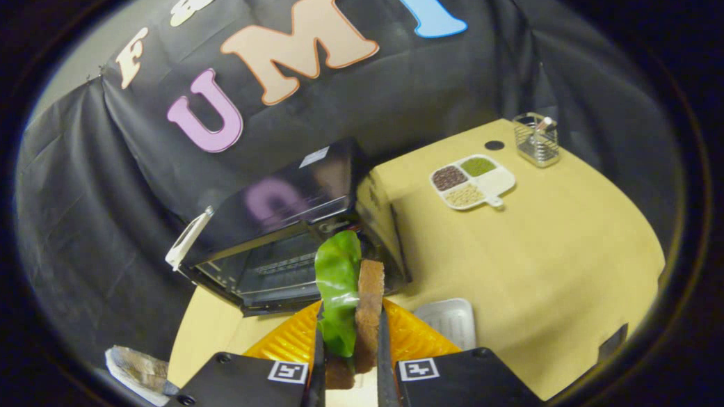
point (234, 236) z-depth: 25.5 cm.
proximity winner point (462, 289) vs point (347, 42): Point (462, 289).
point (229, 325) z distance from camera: 36.6 cm.
